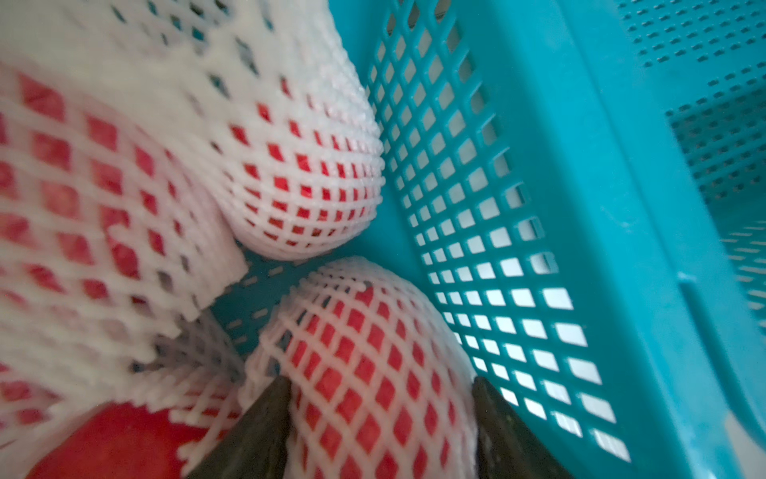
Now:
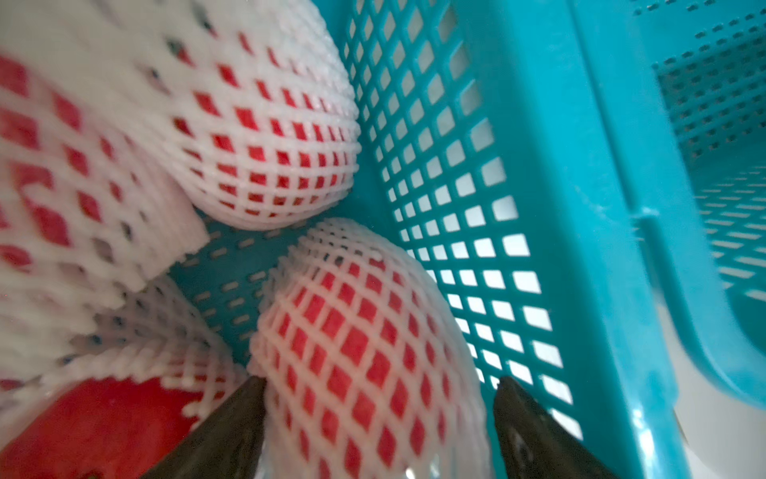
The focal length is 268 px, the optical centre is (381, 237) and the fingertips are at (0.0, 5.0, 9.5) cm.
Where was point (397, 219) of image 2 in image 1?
[419, 244]
